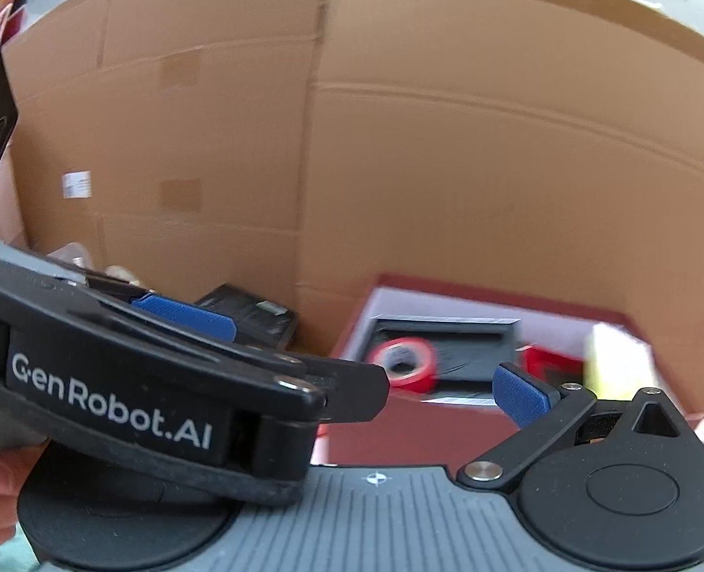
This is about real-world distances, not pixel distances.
Measured point to point, the spot at pixel (333, 104) and the spot at pixel (568, 16) are 274 millimeters apart.
In camera coordinates, the spot at pixel (626, 338) has a depth of 287 millimeters.
The range from the camera to the spot at pixel (180, 42) is 345 millimeters.
The camera sees the spot at pixel (457, 161) at a depth of 334 millimeters.
In this image, the depth of the spot at pixel (333, 104) is roughly 342 millimeters.
